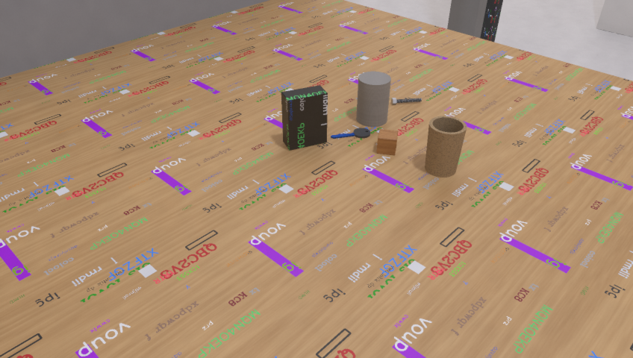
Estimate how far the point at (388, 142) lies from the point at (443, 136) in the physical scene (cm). 8
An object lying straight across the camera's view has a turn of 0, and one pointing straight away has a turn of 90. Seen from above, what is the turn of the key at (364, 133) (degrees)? 23
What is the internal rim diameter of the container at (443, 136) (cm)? 3
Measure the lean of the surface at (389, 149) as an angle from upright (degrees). 0
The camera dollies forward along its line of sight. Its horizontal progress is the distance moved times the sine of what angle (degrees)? 54
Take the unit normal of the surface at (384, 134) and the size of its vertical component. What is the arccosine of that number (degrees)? 1
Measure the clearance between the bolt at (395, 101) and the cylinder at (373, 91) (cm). 3
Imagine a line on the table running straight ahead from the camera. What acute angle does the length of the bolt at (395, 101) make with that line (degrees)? 83
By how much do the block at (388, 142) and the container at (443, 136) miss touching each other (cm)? 4
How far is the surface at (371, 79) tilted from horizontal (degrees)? 0
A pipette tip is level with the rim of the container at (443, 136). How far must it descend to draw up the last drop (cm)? 6
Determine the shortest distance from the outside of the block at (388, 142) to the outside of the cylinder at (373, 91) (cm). 4
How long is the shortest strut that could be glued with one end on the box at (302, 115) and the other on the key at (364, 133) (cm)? 1
